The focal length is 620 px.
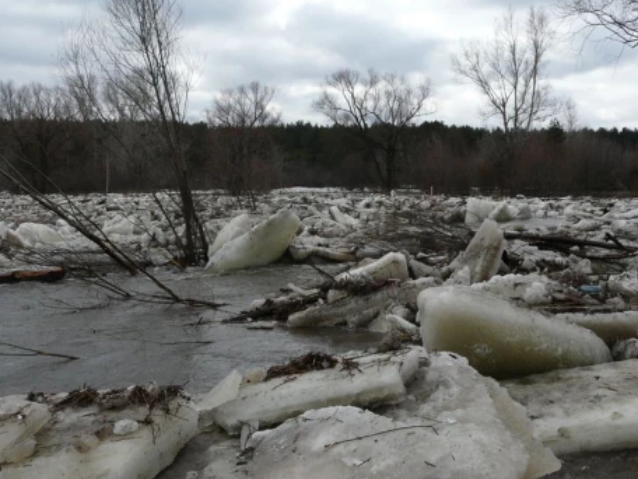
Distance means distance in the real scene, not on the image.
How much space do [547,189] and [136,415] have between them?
83.4 ft

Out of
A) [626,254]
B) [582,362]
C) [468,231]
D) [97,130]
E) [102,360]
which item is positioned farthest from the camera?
[97,130]

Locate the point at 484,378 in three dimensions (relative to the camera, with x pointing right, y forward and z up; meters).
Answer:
(0.71, 2.61, -0.59)

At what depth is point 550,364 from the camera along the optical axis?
300cm

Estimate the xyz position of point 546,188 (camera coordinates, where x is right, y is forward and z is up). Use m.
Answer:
(9.57, 25.51, 2.15)

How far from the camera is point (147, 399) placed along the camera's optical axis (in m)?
2.51

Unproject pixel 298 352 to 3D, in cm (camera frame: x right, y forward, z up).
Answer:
(-13, 420, -76)

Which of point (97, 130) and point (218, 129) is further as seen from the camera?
point (218, 129)

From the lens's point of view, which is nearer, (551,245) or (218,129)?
(551,245)

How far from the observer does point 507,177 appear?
2577 centimetres

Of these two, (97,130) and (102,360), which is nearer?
(102,360)

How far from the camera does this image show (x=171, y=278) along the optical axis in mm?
7944

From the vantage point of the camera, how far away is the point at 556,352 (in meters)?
3.01

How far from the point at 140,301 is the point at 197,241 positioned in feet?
9.99

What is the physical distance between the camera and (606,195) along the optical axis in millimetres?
24841

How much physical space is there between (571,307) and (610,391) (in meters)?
1.23

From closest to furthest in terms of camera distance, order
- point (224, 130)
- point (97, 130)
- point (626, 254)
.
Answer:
1. point (626, 254)
2. point (97, 130)
3. point (224, 130)

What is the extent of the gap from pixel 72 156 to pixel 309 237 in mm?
29733

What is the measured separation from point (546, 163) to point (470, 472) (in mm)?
25554

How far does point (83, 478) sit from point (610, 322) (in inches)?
106

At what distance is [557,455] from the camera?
2370 mm

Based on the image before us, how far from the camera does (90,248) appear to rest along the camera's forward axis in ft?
31.0

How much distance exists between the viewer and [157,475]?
87.9 inches
